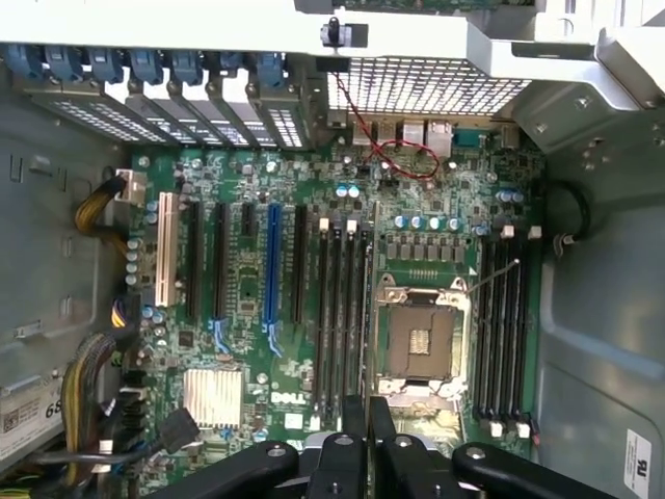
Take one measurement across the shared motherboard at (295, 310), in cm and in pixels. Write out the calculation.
Real size: about 30.6 cm
Edges: (141, 321), (536, 295)
Size in pixels = sqrt((536 - 141)^2 + (321 - 295)^2) = 396 px
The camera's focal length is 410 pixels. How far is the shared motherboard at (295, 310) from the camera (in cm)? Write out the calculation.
Depth = focal length * real size / size in pixels = 410 * 30.6 / 396 = 31.7 cm
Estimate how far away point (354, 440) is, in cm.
11.0
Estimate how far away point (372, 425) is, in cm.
12.7
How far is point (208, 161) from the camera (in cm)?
32.1
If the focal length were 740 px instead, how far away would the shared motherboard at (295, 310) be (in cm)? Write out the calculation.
Depth = focal length * real size / size in pixels = 740 * 30.6 / 396 = 57.2 cm
